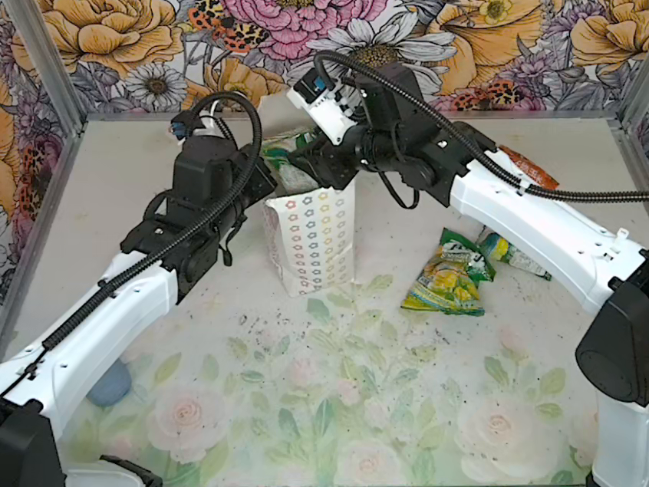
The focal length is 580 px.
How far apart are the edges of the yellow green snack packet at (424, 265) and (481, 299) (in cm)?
10.7
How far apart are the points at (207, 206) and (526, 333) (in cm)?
59.3
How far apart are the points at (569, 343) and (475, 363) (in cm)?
15.9
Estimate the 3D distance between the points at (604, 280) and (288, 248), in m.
0.457
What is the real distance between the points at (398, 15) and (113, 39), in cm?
55.0
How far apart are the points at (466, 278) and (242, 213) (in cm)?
41.6
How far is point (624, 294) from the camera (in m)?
0.483
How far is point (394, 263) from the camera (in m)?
1.018
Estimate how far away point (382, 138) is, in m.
0.686
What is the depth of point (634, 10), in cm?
108.6
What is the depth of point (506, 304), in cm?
96.5
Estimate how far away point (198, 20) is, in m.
1.095
